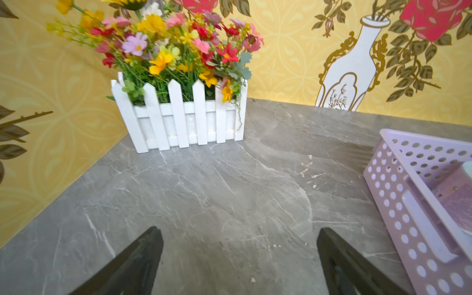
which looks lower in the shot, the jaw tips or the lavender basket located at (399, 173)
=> the jaw tips
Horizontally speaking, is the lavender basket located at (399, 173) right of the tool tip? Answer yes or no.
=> yes
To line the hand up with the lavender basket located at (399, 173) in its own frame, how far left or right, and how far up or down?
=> 8.0 in right; 1.5 in down
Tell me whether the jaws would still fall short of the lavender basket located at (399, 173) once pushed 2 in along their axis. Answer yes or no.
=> yes
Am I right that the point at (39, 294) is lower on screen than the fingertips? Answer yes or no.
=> yes
